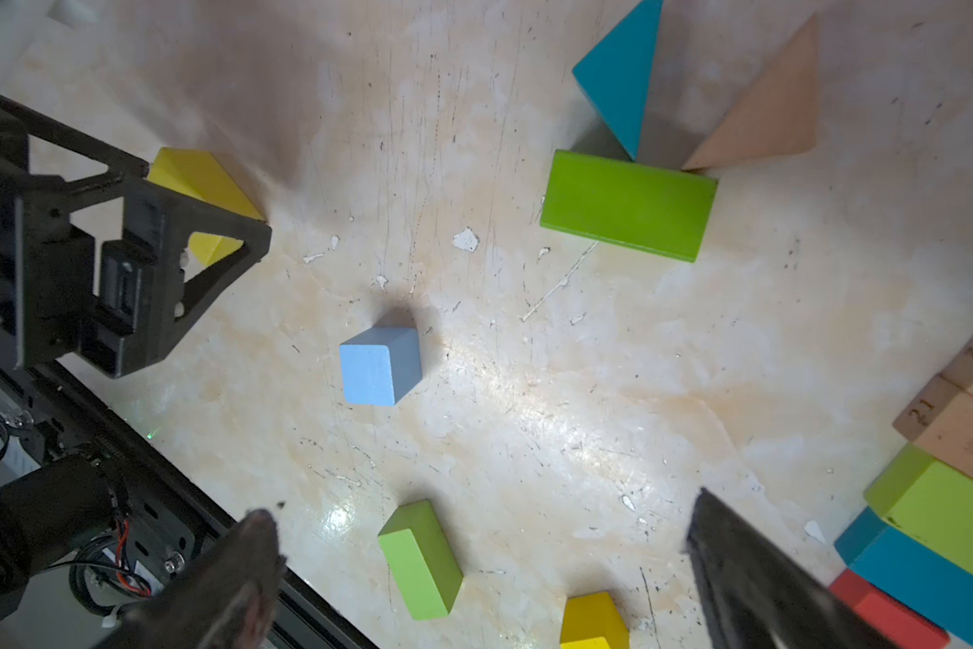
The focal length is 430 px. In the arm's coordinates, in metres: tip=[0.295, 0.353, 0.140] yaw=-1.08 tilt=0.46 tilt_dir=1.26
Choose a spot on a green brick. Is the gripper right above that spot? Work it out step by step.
Green brick: at (636, 206)
Spot straight below the gripper: (569, 360)
Offset right in the image ≈ 0.028 m
Offset up in the image ≈ 0.069 m
Image right, in the arm's axes = (cos(yaw), sin(yaw)) = (cos(-1.08), sin(-1.08)) = (0.471, -0.882)
Image up, in the arm's axes = (-sin(yaw), cos(yaw)) = (0.882, 0.471)
Move = offset right · image right + offset up · image up = 0.028 · (0.471, -0.882) + 0.069 · (0.882, 0.471) = (0.074, 0.008) m
New position = tip + move = (0.295, 0.353) + (0.074, 0.008) = (0.369, 0.361) m
Distance to move = √(0.074² + 0.008²) = 0.074 m
Lined up (within 0.02 m)? 0.074 ≥ 0.02, so no
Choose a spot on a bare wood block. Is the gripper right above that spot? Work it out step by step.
Bare wood block: at (953, 425)
Spot straight below the gripper: (569, 360)
Offset right in the image ≈ 0.141 m
Offset up in the image ≈ -0.004 m
Image right, in the arm's axes = (cos(yaw), sin(yaw)) = (cos(-1.08), sin(-1.08)) = (0.471, -0.882)
Image up, in the arm's axes = (-sin(yaw), cos(yaw)) = (0.882, 0.471)
Move = offset right · image right + offset up · image up = 0.141 · (0.471, -0.882) + (-0.004) · (0.882, 0.471) = (0.063, -0.126) m
New position = tip + move = (0.295, 0.353) + (0.063, -0.126) = (0.358, 0.227) m
Distance to move = √(0.063² + (-0.126)²) = 0.141 m
Lined up (within 0.02 m)? 0.141 ≥ 0.02, so no
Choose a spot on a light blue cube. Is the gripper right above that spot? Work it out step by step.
Light blue cube: at (379, 357)
Spot straight below the gripper: (569, 360)
Offset right in the image ≈ -0.089 m
Offset up in the image ≈ 0.001 m
Image right, in the arm's axes = (cos(yaw), sin(yaw)) = (cos(-1.08), sin(-1.08)) = (0.471, -0.882)
Image up, in the arm's axes = (-sin(yaw), cos(yaw)) = (0.882, 0.471)
Move = offset right · image right + offset up · image up = -0.089 · (0.471, -0.882) + 0.001 · (0.882, 0.471) = (-0.041, 0.079) m
New position = tip + move = (0.295, 0.353) + (-0.041, 0.079) = (0.254, 0.432) m
Distance to move = √((-0.041)² + 0.079²) = 0.089 m
Lined up (within 0.02 m)? 0.089 ≥ 0.02, so no
